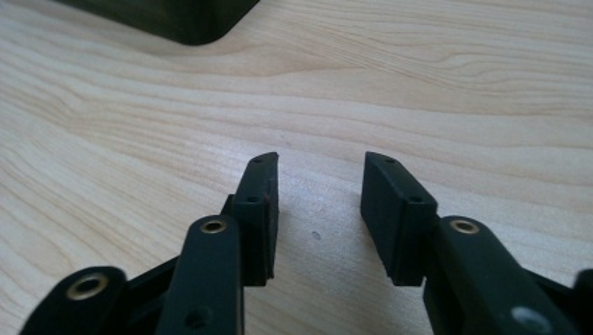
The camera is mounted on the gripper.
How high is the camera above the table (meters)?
0.105
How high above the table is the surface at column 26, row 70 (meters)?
0.000
